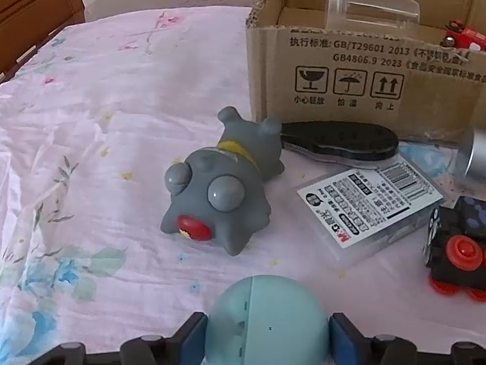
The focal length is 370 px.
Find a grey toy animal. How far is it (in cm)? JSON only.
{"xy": [223, 188], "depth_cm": 16.8}
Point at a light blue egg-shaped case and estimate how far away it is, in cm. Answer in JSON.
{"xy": [267, 338], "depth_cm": 12.7}
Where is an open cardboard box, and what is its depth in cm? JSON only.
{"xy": [397, 83], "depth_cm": 20.9}
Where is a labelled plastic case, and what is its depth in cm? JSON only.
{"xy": [370, 202], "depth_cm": 19.8}
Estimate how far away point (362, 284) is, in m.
0.178
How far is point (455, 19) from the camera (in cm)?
36.4
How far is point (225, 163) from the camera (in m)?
0.175
